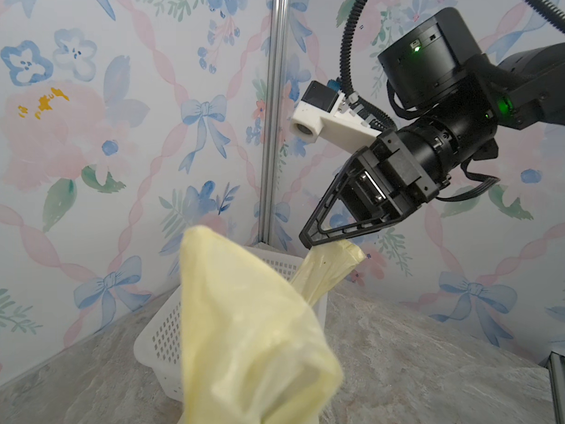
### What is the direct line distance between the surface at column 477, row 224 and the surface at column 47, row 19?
~34 in

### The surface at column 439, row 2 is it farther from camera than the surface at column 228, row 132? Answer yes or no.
no

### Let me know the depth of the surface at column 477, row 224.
~28 in

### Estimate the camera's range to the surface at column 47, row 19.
~17 in

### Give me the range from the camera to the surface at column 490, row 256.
~28 in

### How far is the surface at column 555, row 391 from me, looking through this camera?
~24 in

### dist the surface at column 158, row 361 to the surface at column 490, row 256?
~27 in

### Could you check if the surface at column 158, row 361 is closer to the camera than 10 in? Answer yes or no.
no

